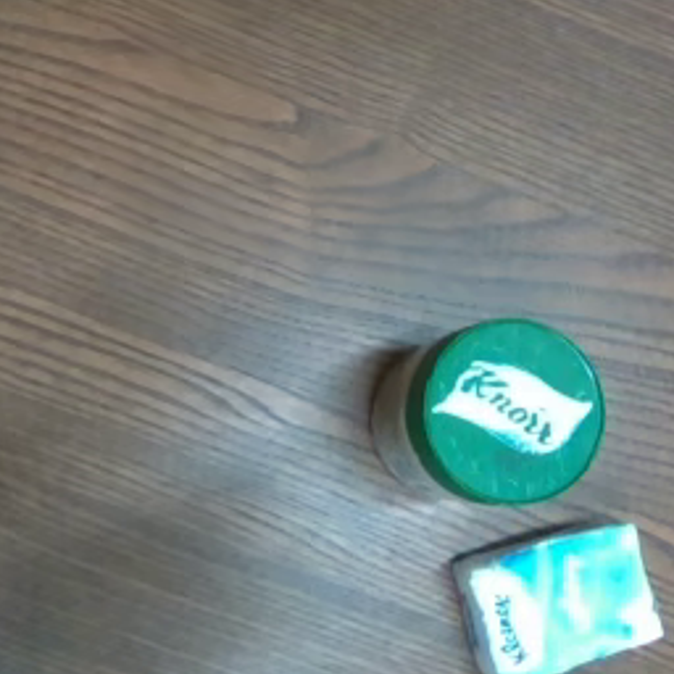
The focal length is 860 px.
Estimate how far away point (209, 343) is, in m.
0.37
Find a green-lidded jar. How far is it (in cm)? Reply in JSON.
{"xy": [488, 401], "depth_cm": 29.4}
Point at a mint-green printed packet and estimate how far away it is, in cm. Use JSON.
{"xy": [559, 598], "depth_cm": 35.0}
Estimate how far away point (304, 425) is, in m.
0.37
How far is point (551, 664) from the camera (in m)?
0.35
